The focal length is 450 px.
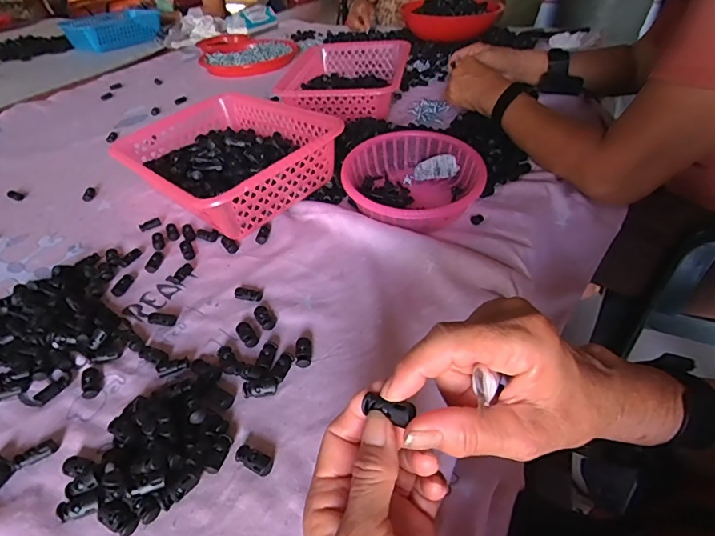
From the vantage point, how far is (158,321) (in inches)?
17.28

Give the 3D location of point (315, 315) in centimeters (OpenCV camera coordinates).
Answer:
(-4.1, 4.6, 43.8)

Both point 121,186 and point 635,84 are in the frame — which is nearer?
point 121,186

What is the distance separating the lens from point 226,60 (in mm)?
1041

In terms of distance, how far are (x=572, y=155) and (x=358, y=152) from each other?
267 millimetres

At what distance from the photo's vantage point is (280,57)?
1.047m

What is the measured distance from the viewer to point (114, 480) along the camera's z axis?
0.300 m

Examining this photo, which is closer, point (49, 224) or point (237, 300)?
point (237, 300)

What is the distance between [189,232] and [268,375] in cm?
25.7

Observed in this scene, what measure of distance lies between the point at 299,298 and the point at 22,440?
25.4cm

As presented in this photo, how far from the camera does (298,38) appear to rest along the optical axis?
1.243 meters

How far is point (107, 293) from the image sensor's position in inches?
18.96

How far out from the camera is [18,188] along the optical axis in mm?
681

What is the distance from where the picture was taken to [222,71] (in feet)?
3.343

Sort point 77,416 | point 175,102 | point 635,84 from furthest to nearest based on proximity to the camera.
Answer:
point 175,102 > point 635,84 > point 77,416

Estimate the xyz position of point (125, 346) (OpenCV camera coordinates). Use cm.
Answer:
(-21.7, 7.3, 41.8)

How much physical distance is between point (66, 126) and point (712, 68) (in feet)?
3.289

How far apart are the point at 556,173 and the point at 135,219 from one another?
1.834 feet

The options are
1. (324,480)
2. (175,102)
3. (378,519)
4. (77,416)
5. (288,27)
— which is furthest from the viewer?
(288,27)

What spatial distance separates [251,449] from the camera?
332 mm

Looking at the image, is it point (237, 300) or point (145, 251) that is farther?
point (145, 251)

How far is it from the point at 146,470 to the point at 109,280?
26.5cm

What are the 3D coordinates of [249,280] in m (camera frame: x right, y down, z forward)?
(-0.117, 0.013, 0.485)
